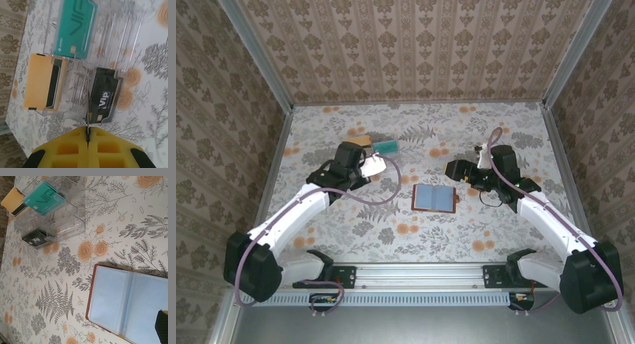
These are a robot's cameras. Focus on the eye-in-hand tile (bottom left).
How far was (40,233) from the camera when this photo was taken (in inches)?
15.16

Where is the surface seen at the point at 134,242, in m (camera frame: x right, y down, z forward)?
(0.079, -0.027, 0.254)

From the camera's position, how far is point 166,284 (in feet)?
0.669

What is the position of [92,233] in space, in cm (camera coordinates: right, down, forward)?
(1.6, -5.2, 32.1)

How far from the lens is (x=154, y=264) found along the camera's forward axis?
229 mm

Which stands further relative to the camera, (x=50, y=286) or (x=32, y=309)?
(x=32, y=309)

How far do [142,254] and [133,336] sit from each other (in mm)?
117

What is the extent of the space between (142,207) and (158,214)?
0.090ft

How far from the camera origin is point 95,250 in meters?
0.310

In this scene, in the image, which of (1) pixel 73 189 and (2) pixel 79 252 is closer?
(2) pixel 79 252

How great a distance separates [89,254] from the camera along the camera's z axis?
319mm

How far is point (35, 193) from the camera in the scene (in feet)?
1.019

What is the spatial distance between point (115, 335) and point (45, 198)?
281 millimetres

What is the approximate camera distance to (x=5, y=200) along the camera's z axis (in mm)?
384

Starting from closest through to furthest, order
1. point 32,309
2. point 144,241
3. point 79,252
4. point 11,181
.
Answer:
point 144,241, point 79,252, point 32,309, point 11,181

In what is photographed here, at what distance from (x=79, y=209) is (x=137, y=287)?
8.39 inches

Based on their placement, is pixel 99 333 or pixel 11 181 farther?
pixel 11 181

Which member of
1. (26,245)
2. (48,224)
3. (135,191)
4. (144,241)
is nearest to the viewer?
(144,241)

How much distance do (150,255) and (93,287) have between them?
10.5 cm

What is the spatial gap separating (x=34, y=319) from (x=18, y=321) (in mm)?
103

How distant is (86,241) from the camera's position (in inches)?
12.97

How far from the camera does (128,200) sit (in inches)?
10.70

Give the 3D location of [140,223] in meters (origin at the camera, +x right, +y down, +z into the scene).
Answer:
(0.087, -0.056, 0.251)
